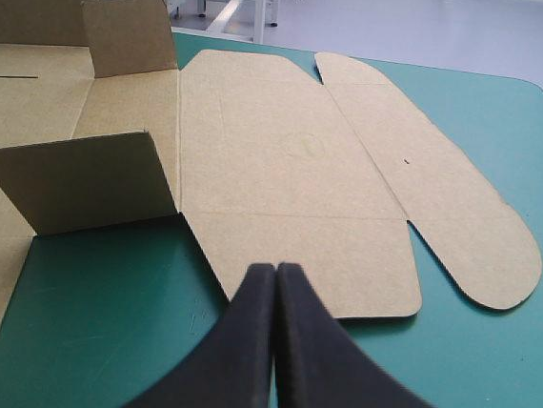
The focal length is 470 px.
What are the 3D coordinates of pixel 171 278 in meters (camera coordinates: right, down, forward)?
(-0.065, 0.048, 0.309)

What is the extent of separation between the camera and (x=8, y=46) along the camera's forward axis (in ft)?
1.812

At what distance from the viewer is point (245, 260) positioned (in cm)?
32.7

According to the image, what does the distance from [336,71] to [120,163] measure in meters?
0.419

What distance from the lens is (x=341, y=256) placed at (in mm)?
340

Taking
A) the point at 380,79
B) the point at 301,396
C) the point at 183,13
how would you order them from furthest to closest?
1. the point at 183,13
2. the point at 380,79
3. the point at 301,396

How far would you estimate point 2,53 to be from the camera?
53.6 centimetres

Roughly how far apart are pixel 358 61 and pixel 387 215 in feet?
1.187

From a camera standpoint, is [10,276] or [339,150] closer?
[10,276]

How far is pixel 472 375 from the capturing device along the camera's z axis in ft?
0.902

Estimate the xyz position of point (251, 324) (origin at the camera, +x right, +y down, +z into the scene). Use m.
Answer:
(-0.004, 0.022, 0.090)

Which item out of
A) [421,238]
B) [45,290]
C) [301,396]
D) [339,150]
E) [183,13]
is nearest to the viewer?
[301,396]

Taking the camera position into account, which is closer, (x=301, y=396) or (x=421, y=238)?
(x=301, y=396)

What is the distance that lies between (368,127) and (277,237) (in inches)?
8.49

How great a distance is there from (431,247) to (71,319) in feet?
0.823

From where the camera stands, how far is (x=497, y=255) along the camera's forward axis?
35.8cm

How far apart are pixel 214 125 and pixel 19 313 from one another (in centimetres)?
26.3

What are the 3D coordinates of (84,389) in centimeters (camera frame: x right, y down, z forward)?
(-9.5, 9.3, 24.7)

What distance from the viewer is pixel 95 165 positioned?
0.923 ft

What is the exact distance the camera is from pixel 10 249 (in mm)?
316

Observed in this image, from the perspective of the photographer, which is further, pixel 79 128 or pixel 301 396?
pixel 79 128

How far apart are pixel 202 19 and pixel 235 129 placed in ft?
8.220

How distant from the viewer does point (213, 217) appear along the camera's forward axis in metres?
0.360
